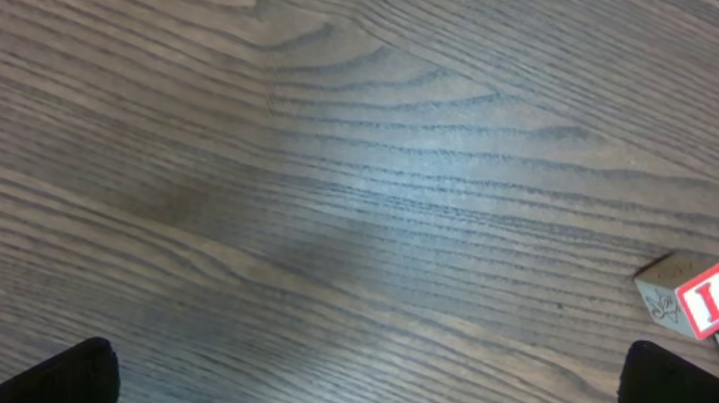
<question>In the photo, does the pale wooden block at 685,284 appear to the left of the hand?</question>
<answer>no</answer>
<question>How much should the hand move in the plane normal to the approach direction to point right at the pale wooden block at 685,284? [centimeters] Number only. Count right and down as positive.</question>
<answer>16.0, 7.0</answer>
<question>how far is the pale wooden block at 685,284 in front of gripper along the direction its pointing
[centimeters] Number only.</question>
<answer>12.2</answer>
